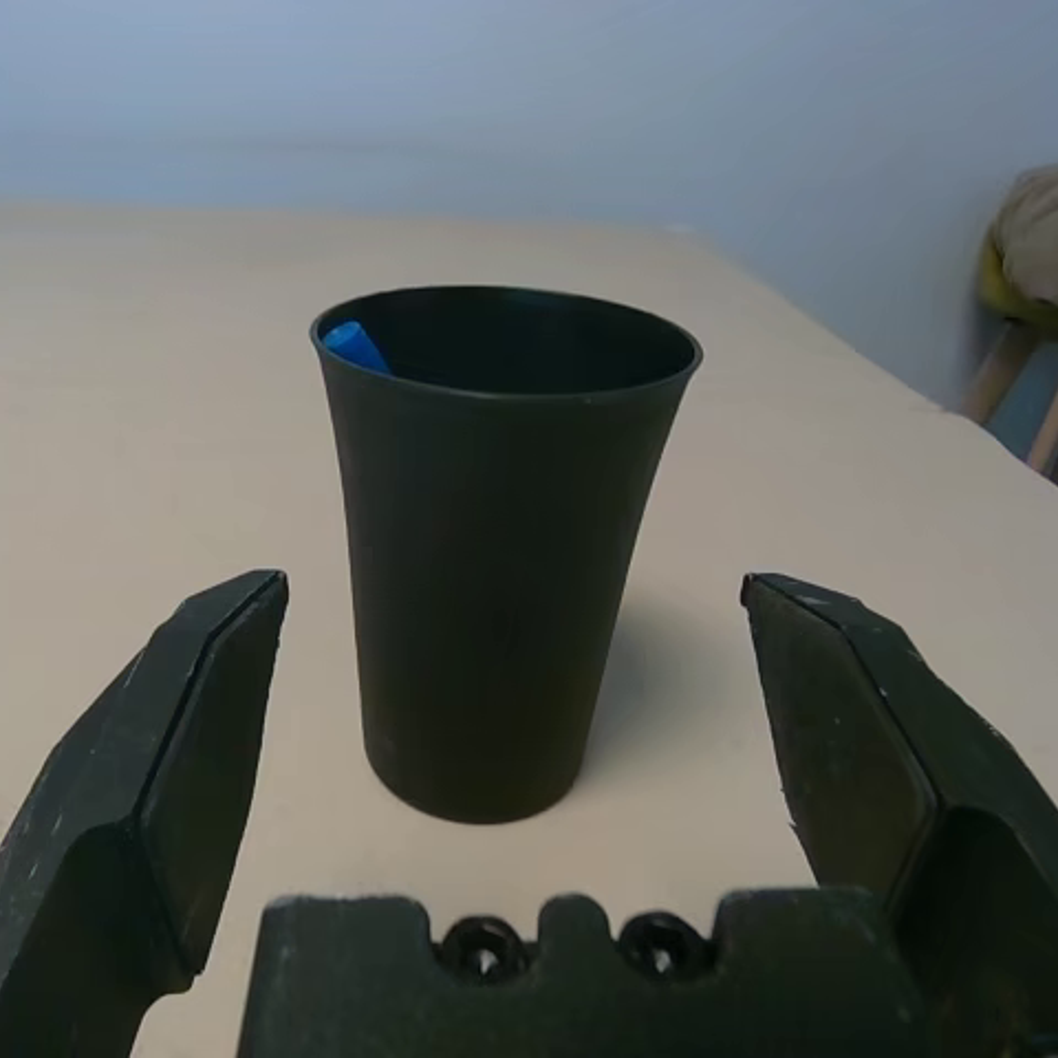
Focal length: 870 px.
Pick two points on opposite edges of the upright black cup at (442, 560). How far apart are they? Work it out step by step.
True size ≈ 12.7 cm
Edge pixels: (378, 777), (523, 288)
Apparent size = √((523 - 378)² + (777 - 288)²) = 510 px
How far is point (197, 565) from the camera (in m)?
0.305
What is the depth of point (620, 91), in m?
1.211
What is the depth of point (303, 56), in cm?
114.1
